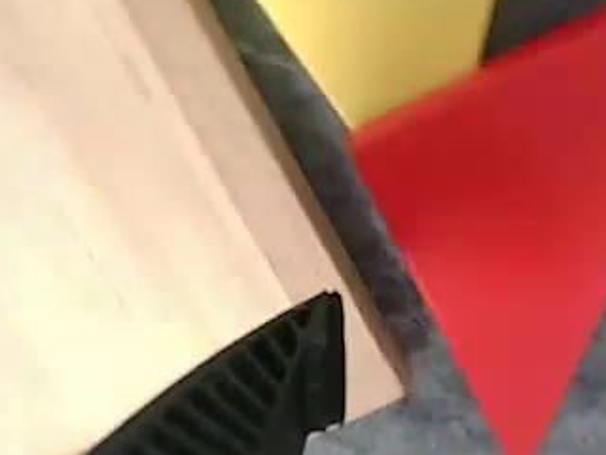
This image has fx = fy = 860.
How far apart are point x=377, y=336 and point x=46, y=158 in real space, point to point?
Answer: 0.066 metres
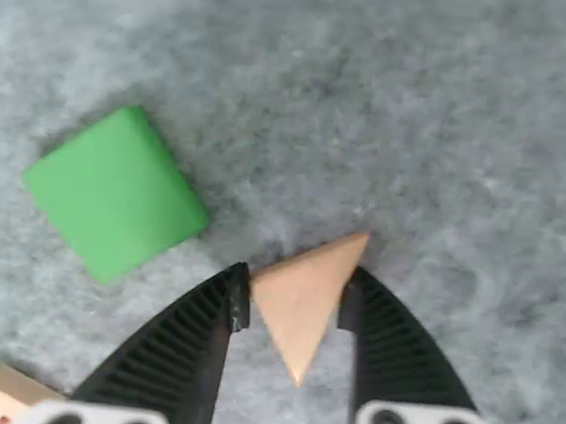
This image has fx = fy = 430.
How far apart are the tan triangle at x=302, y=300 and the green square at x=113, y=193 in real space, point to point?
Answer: 0.056 metres
